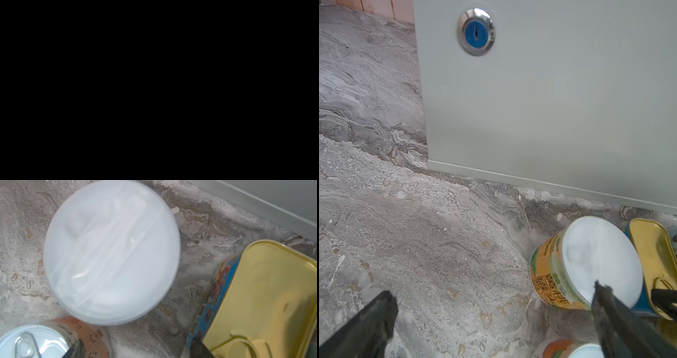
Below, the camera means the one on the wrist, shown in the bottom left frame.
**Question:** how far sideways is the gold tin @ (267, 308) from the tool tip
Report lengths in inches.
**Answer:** Right 3.4 in.

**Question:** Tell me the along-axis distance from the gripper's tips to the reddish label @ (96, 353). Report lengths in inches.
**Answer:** 0.7 in.

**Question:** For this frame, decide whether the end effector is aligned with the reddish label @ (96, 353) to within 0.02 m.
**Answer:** Nope.

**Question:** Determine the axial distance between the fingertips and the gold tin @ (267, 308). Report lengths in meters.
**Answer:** 0.017 m.

